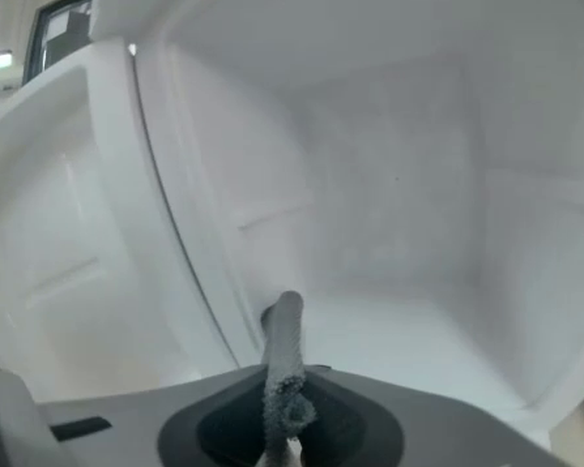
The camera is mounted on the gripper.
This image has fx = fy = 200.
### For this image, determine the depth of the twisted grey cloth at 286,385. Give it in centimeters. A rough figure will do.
7 cm.

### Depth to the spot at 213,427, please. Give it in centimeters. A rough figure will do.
4 cm.

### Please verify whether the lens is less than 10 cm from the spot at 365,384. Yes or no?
Yes.

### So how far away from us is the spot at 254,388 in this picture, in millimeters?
65 mm.

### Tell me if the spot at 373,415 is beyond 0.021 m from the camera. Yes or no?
Yes.

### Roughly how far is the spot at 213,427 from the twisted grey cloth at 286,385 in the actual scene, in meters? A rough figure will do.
0.04 m.

